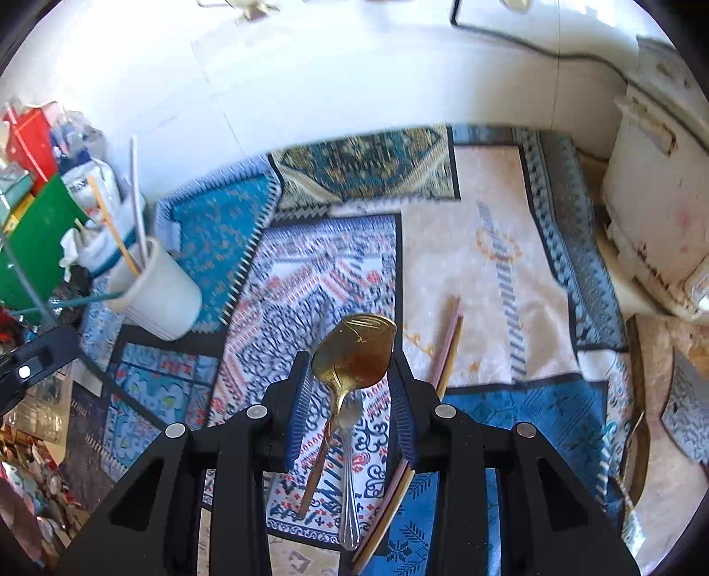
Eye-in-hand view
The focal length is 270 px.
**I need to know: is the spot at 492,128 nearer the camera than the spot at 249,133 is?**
Yep.

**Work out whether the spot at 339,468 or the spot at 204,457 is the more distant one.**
I think the spot at 339,468.

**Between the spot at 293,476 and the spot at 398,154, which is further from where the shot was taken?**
Looks like the spot at 398,154.

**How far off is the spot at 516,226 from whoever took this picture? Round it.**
Roughly 26 cm from the viewpoint.

